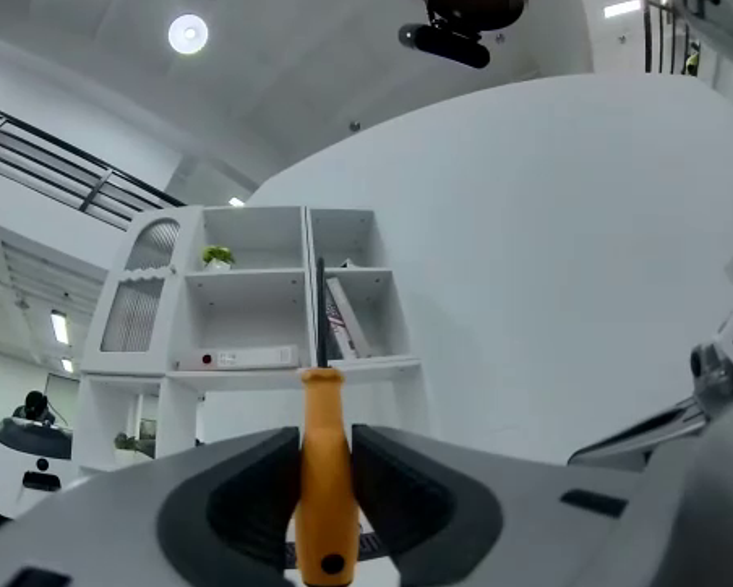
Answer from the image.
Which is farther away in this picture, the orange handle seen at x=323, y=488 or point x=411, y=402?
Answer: Point x=411, y=402.
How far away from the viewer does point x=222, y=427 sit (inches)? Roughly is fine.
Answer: Approximately 55 inches.
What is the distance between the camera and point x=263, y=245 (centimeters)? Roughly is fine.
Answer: 101 centimeters or so.
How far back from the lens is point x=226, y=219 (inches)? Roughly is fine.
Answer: Its depth is about 34 inches.
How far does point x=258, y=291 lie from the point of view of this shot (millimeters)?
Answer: About 781 millimeters.
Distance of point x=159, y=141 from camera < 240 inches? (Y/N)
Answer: Y.
